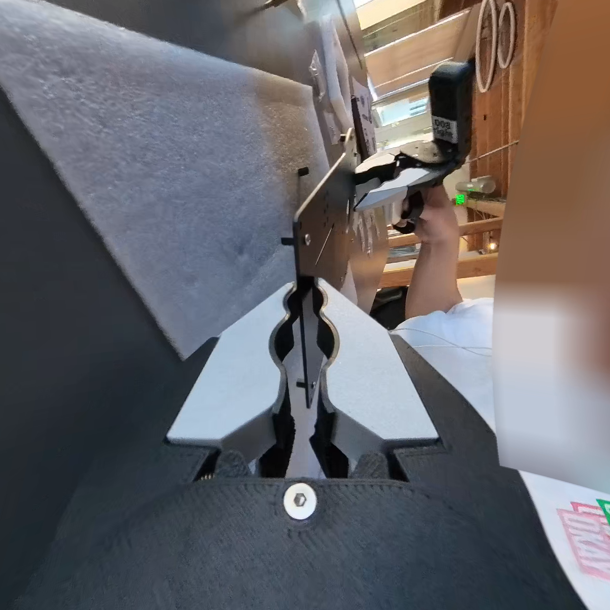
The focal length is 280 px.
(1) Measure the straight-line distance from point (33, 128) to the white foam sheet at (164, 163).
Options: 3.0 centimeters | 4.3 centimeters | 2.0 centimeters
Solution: 4.3 centimeters
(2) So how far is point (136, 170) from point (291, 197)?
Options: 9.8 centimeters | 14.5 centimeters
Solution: 14.5 centimeters
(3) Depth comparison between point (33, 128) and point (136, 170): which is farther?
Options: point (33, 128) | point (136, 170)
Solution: point (136, 170)
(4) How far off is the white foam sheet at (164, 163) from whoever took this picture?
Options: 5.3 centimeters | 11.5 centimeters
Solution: 11.5 centimeters
